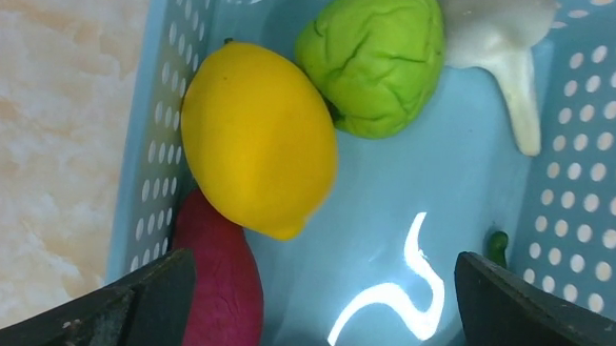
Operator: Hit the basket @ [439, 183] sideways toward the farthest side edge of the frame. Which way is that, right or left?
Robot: Left
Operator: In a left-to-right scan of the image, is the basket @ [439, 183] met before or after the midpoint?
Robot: After
